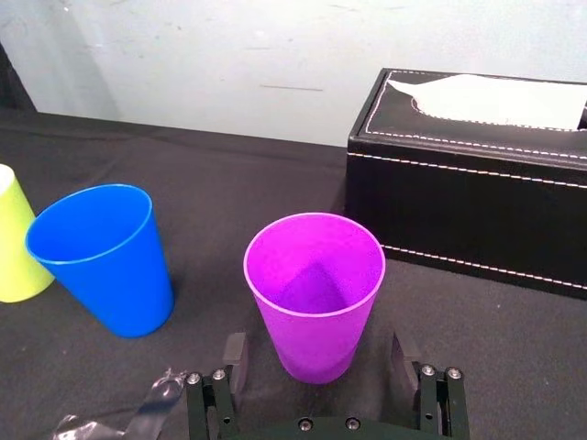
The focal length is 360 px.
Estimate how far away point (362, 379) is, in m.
0.203
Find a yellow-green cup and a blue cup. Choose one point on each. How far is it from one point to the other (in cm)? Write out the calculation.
Yellow-green cup: pixel (25, 279), depth ≈ 24.7 cm
Blue cup: pixel (94, 238), depth ≈ 22.6 cm
Difference across the image ≈ 6.7 cm
Depth difference = 24.7 - 22.6 = 2.1 cm
Total distance = √(difference across the image² + depth difference²) = √(6.7² + 2.1²) = 7.0 cm
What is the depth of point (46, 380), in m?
0.210
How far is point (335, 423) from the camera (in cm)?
11.8
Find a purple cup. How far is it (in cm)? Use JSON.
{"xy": [315, 265], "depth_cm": 20.7}
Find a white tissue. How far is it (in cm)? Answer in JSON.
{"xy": [475, 98], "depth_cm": 23.5}
